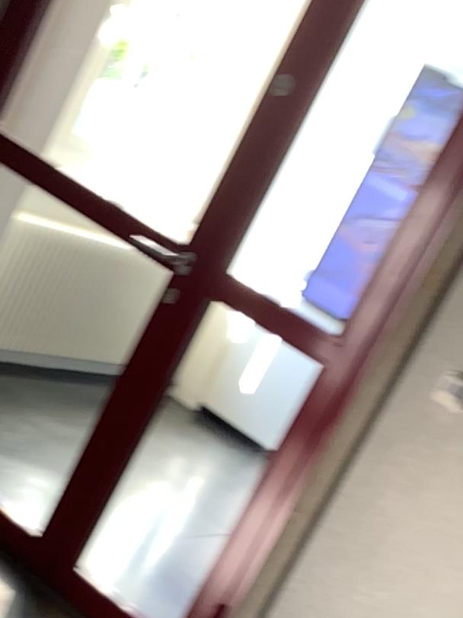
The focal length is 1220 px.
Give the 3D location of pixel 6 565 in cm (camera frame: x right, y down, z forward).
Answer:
(-67, 76, 357)

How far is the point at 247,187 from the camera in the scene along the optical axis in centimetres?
343

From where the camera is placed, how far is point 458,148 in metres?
3.13

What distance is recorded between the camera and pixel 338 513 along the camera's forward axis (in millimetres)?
3120

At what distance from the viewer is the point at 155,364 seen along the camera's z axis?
3.53 metres

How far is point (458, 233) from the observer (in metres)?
3.07

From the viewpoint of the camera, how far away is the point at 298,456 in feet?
10.7

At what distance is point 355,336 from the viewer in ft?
10.5

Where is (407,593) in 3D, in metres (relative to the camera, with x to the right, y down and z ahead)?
(0.44, 0.71, 3.01)

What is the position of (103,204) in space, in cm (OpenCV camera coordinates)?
(-40, -32, 381)

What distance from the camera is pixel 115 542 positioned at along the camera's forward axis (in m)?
4.39

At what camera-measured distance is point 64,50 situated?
175 inches
